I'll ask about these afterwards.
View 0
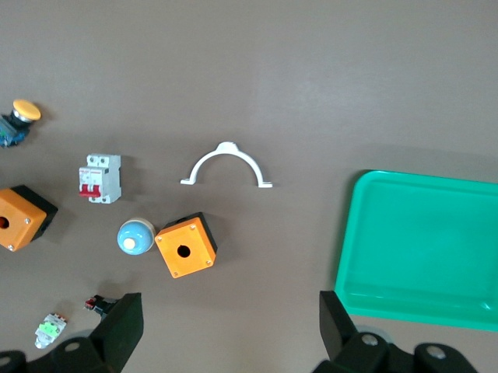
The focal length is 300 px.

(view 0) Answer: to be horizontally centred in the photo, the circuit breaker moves right.
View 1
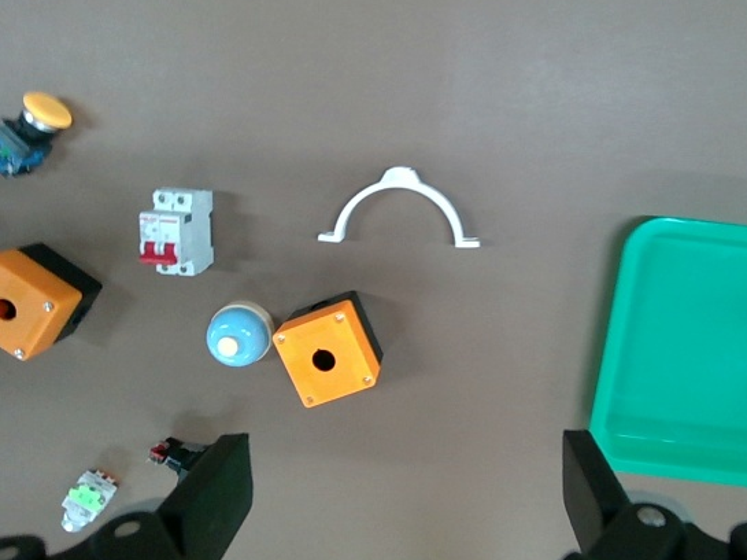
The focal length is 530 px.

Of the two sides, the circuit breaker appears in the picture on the left.
